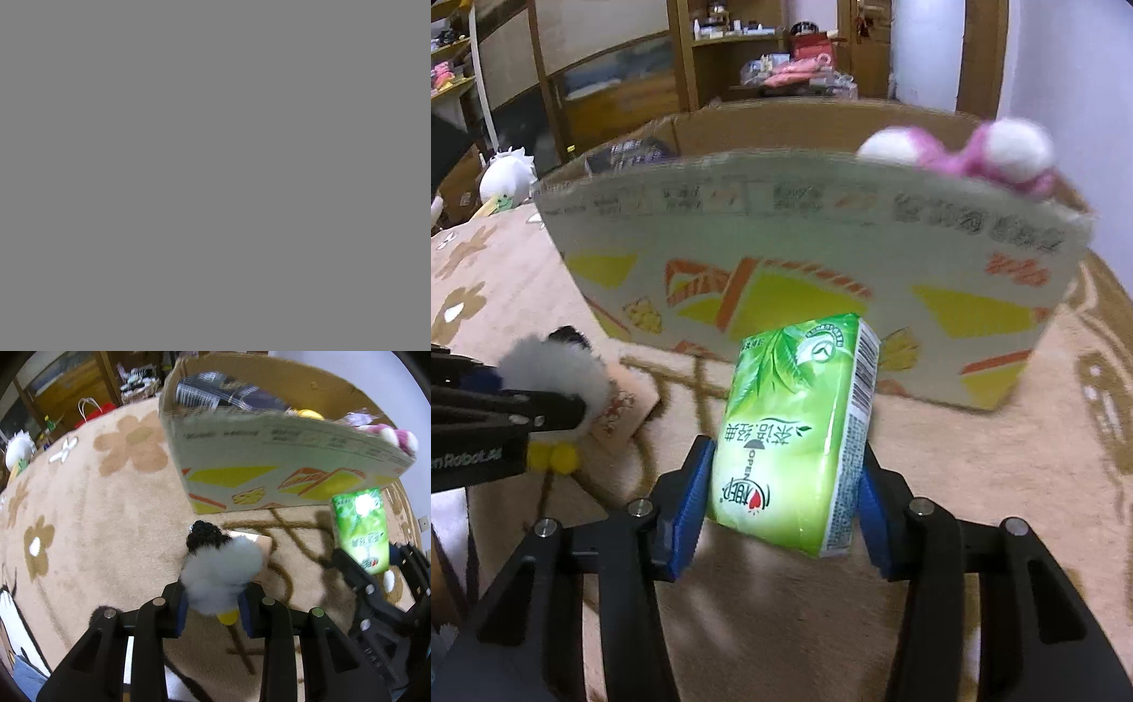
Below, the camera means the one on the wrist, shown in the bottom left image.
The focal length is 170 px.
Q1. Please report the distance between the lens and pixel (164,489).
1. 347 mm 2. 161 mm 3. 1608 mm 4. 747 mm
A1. 2. 161 mm

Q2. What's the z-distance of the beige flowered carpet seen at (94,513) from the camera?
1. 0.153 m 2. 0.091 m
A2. 1. 0.153 m

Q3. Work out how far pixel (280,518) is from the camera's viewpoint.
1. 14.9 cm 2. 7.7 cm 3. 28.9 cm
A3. 1. 14.9 cm

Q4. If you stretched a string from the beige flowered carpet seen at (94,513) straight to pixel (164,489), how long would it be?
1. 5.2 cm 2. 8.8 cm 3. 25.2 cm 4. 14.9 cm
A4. 2. 8.8 cm

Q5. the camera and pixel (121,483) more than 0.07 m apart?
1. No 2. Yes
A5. 2. Yes

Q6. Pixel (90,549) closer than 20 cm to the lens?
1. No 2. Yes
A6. 2. Yes

